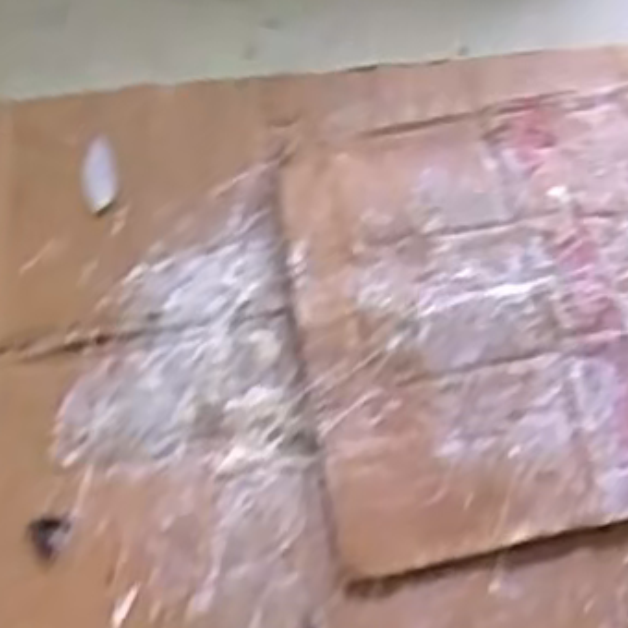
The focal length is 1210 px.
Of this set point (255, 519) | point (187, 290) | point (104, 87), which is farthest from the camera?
point (104, 87)

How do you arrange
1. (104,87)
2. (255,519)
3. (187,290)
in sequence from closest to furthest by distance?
(255,519) → (187,290) → (104,87)

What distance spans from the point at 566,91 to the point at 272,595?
334mm

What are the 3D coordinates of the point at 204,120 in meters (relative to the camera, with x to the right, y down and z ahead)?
(-0.066, -0.117, 0.737)

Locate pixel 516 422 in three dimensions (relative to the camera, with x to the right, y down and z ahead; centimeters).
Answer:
(10.4, 5.6, 62.4)

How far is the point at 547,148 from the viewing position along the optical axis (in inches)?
27.38

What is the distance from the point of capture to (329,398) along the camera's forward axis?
0.645 metres

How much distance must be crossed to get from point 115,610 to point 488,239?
0.270 metres

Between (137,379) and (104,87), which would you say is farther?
(104,87)

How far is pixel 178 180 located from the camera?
0.717 meters

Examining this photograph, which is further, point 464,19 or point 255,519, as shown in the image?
point 464,19

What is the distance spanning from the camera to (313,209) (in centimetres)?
69.5

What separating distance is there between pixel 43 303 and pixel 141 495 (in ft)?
0.417

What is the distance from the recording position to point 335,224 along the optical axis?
0.686 meters

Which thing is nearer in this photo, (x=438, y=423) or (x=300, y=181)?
(x=438, y=423)

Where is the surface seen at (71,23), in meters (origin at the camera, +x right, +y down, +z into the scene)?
(-0.160, -0.192, 0.807)

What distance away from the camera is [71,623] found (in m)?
0.614

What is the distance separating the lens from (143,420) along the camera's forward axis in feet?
2.176

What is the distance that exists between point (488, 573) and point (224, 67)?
0.377 meters

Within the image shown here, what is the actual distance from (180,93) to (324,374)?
20.5 centimetres

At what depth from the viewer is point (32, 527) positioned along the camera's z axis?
639 millimetres

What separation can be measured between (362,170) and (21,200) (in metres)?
0.197

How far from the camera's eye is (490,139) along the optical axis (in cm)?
70.4
